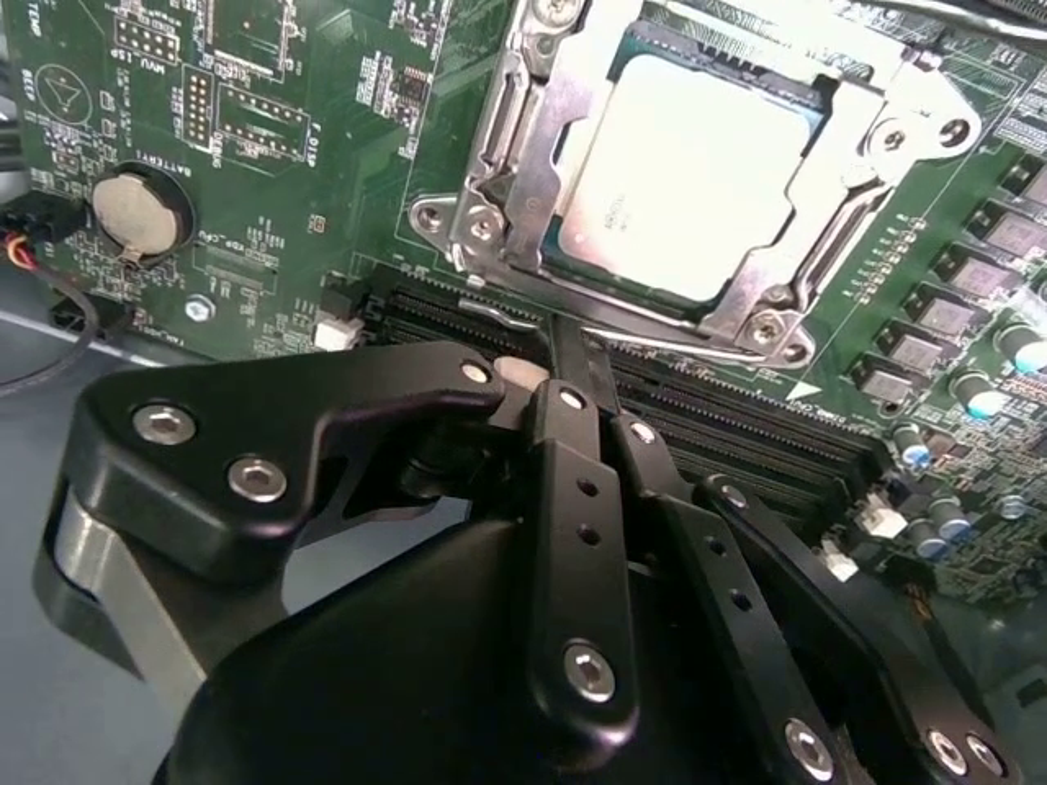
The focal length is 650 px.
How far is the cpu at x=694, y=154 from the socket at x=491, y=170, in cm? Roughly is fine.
4 cm
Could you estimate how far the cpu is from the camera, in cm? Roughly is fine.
13 cm
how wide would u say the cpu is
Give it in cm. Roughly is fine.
4 cm
